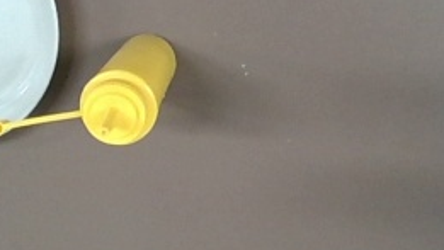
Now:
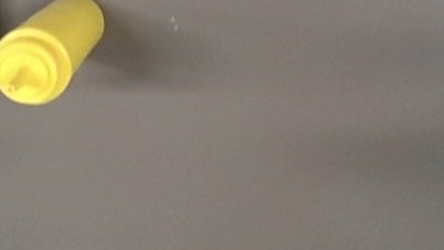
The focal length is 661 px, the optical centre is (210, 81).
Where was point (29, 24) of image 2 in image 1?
[116, 65]
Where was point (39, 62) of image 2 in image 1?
[129, 104]
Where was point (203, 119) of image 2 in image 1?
[265, 166]
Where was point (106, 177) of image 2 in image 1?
[163, 217]
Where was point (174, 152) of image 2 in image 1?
[234, 196]
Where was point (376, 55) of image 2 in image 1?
[443, 114]
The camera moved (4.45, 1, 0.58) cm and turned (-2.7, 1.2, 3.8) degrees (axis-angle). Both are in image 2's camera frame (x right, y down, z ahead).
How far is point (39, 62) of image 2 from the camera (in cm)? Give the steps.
Same point in image 1: (129, 104)
Lens distortion: small
Corrected for the turn = (129, 104) rotated by (2.7, -1.2, -3.8) degrees = (116, 79)
Shift in x = 116 - 39 = 77 px
Pixels from centre = 116 - 210 = -94 px
Depth = (focal length * move right - pixels from centre * move ahead) / shift = (661 * 4.45 - (-94) * 0.58) / 77 = (2941.45 - (-54.52)) / 77 = 2995.97 / 77 = 38.9 cm
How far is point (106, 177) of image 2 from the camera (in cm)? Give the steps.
Same point in image 1: (163, 217)
Lens distortion: small
Corrected for the turn = (163, 217) rotated by (2.7, -1.2, -3.8) degrees = (158, 188)
Shift in x = 158 - 106 = 52 px
Pixels from centre = 158 - 210 = -52 px
Depth = (focal length * move right - pixels from centre * move ahead) / shift = (661 * 4.45 - (-52) * 0.58) / 52 = (2941.45 - (-30.16)) / 52 = 2971.61 / 52 = 57.1 cm
